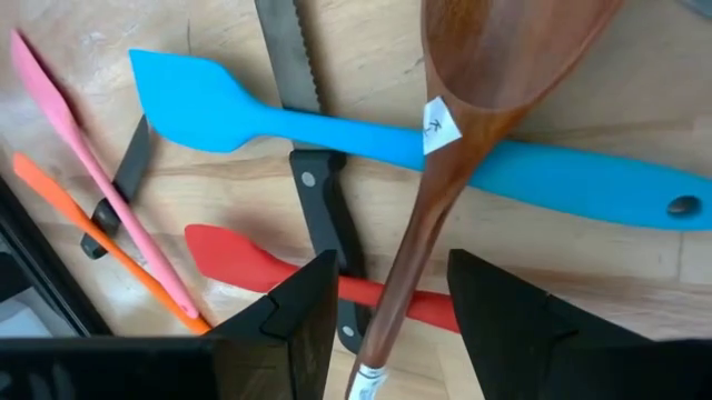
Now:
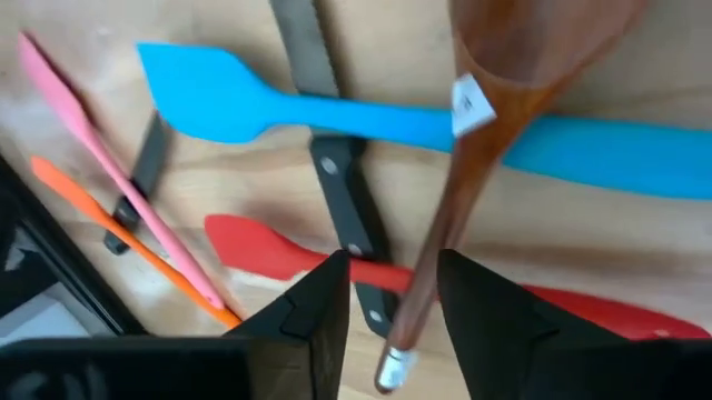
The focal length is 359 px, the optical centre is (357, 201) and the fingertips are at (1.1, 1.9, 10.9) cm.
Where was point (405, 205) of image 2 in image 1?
[381, 221]
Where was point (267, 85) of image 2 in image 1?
[253, 98]
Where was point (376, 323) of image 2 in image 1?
[348, 338]
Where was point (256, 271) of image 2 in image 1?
[233, 282]
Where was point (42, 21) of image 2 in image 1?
[35, 21]
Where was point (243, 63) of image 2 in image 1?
[231, 76]
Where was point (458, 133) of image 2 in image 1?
[428, 152]
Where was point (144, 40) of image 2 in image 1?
[136, 47]
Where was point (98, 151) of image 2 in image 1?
[82, 152]
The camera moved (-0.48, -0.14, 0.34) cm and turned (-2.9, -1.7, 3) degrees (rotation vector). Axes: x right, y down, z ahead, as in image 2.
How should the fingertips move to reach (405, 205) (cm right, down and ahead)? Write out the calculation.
In image 1: (381, 221)
Lens distortion: small
Without the rotation = (381, 221) rotated by (2.9, 1.7, -3) degrees = (392, 201)
Shift in x = 392 - 405 = -13 px
Pixels from centre = 392 - 357 = 35 px
Depth = (focal length * move right - pixels from centre * move ahead) / shift = (359 * (-0.48) - 35 * 0.34) / (-13) = (-172.32 - 11.9) / (-13) = -184.22 / (-13) = 14.2 cm
Right of the camera = (x - centre x) * depth / focal length = (405 - 357) * 14.2 / 359 = 1.9 cm
Down from the camera = (y - centre y) * depth / focal length = (205 - 201) * 14.2 / 359 = 0.2 cm
From the fingertips = (right, down, depth) - fingertips = (1.9, 0.2, 14.2) - (1.1, 1.9, 10.9) = (0.8, -1.7, 3.3) cm
Would the fingertips close on that exact spot? no
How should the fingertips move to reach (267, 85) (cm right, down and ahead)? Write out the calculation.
In image 1: (253, 98)
Lens distortion: small
Without the rotation = (253, 98) rotated by (2.9, 1.7, -3) degrees = (257, 84)
Shift in x = 257 - 267 = -10 px
Pixels from centre = 257 - 357 = -100 px
Depth = (focal length * move right - pixels from centre * move ahead) / shift = (359 * (-0.48) - (-100) * 0.34) / (-10) = (-172.32 - (-34)) / (-10) = -138.32 / (-10) = 13.8 cm
Right of the camera = (x - centre x) * depth / focal length = (267 - 357) * 13.8 / 359 = -3.5 cm
Down from the camera = (y - centre y) * depth / focal length = (85 - 201) * 13.8 / 359 = -4.5 cm
From the fingertips = (right, down, depth) - fingertips = (-3.5, -4.5, 13.8) - (1.1, 1.9, 10.9) = (-4.6, -6.4, 2.9) cm
Would the fingertips close on that exact spot? no
